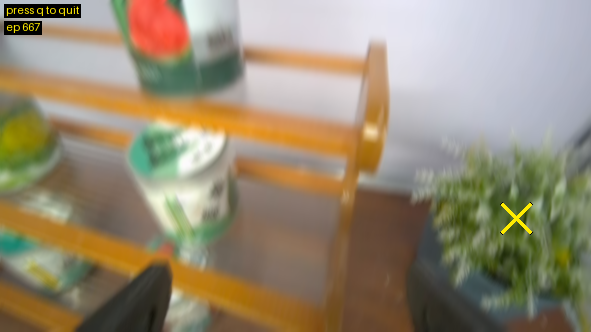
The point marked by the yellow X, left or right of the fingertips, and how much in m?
0.206m right
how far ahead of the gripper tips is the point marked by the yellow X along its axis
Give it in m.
0.106m
